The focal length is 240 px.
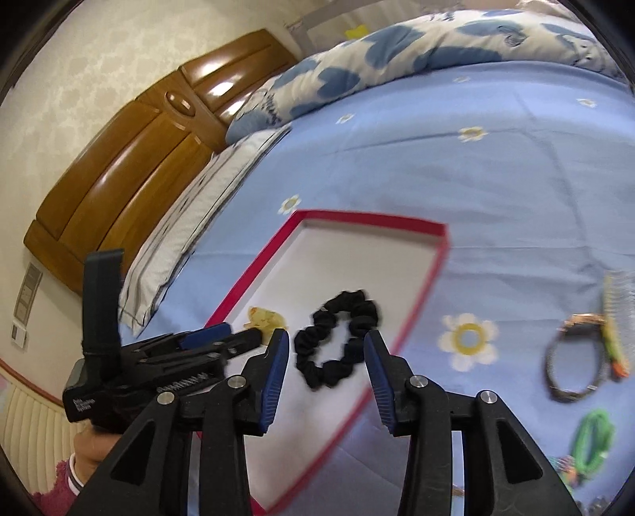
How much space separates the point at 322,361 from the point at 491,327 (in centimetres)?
14.2

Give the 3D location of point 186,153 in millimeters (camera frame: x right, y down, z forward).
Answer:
(-581, -507, 833)

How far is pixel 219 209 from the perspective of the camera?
58.5cm

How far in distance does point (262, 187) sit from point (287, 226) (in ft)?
0.812

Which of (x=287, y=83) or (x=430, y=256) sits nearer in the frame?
(x=430, y=256)

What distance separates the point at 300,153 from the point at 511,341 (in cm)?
54.6

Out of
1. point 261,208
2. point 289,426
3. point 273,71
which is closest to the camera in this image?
point 289,426

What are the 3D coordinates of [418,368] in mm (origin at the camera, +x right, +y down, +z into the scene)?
(70, 71, 161)

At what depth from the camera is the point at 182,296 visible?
426 millimetres

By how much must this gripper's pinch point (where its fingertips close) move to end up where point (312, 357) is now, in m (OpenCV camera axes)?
(-0.010, 0.040, 0.081)

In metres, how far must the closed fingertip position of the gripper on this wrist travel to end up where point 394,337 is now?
0.081

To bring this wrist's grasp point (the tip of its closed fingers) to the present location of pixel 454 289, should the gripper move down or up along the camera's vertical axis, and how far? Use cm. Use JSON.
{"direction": "up", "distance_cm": 2.2}

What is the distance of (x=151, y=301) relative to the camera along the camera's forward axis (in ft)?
1.503

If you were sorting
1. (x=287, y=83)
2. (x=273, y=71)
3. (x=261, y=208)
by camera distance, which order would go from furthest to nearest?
(x=273, y=71)
(x=287, y=83)
(x=261, y=208)

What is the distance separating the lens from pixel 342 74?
581 millimetres

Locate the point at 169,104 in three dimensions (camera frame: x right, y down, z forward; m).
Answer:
(-0.680, -0.745, 0.726)

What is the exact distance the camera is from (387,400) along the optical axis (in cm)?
7.5

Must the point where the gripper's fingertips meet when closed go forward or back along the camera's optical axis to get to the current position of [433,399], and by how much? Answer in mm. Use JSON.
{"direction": "back", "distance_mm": 63}

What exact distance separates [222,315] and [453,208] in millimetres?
295

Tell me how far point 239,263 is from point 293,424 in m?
0.267

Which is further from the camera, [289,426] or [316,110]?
[316,110]

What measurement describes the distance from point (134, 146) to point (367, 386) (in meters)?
1.100

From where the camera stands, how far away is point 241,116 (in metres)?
0.785

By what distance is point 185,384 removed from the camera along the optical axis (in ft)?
0.367

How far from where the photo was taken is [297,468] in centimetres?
14.9

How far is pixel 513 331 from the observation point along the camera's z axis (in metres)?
0.135

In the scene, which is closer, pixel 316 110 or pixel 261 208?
pixel 261 208
